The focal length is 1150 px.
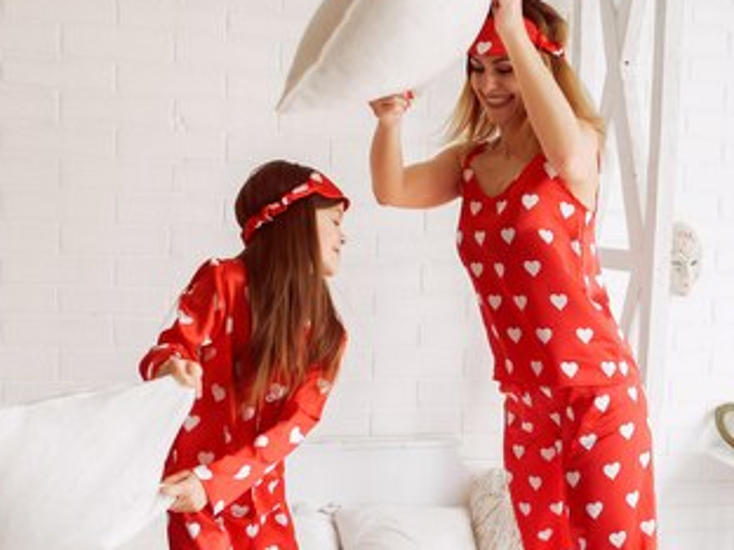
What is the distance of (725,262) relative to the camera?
3.79 m

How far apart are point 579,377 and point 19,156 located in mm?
1748

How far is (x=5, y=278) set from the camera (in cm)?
328

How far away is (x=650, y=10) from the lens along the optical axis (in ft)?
12.3

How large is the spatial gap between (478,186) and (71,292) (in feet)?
4.54

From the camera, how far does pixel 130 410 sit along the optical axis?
197 cm

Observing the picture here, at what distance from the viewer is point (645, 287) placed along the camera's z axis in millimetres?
3108

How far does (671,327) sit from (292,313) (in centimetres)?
184

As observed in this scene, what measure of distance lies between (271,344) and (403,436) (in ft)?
4.32

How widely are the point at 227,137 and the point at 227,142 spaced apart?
0.04 ft

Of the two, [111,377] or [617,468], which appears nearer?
[617,468]

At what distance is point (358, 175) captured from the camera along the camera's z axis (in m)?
3.47

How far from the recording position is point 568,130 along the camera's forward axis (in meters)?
2.18

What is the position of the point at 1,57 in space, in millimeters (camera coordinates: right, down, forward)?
(-958, -571, 3239)

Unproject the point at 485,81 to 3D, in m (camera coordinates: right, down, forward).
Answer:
(0.24, -0.39, 2.36)

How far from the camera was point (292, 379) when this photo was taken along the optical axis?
237 centimetres

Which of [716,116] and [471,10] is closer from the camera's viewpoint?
[471,10]

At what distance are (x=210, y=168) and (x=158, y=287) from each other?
371 mm

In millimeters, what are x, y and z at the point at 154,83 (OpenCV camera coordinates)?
(-582, -528, 3334)

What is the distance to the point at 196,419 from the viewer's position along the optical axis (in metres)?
2.39
